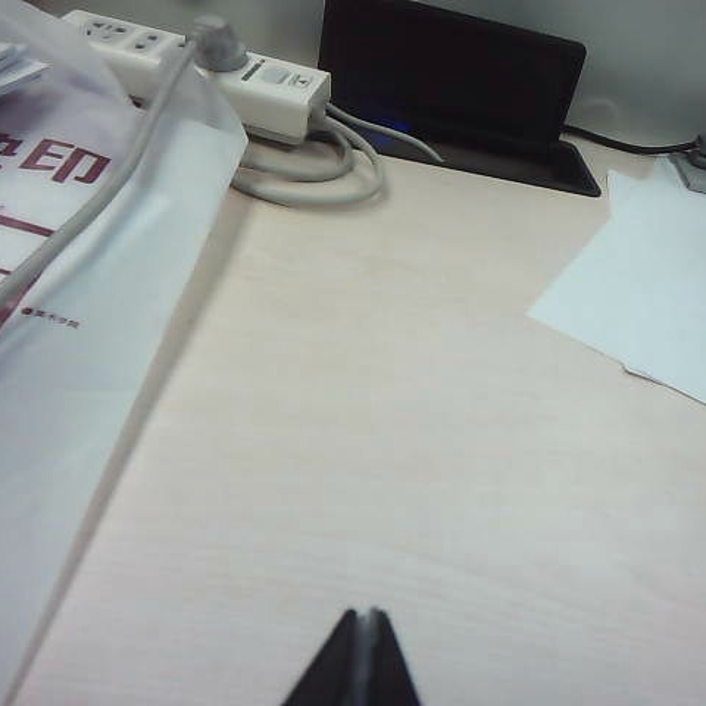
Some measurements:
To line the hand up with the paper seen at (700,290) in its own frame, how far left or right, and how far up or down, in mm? Go 194 millimeters right and 107 millimeters down.
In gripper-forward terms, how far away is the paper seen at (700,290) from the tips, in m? Roughly 0.367 meters.
